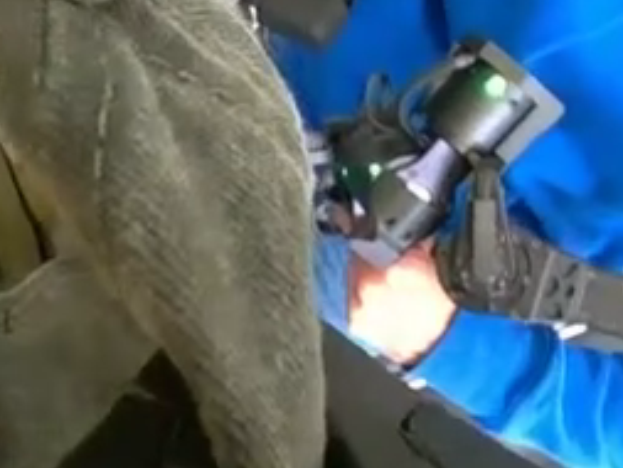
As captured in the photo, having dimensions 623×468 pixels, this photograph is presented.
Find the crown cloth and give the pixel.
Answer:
(252,415)

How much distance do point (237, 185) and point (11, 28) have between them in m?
0.028

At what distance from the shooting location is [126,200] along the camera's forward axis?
0.074 metres

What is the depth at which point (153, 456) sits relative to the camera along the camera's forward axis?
0.063 meters

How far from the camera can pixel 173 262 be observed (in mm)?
74

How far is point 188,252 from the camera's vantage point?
0.245 ft

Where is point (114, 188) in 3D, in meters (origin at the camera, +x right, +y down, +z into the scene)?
(-0.019, -0.004, 0.074)

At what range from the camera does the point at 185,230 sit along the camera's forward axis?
0.246ft

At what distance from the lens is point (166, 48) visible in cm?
7.9

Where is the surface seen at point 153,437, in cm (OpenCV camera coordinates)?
(-1.3, 1.7, 6.6)

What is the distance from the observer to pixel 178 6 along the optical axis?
0.265ft

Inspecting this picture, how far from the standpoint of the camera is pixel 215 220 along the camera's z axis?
3.00 inches
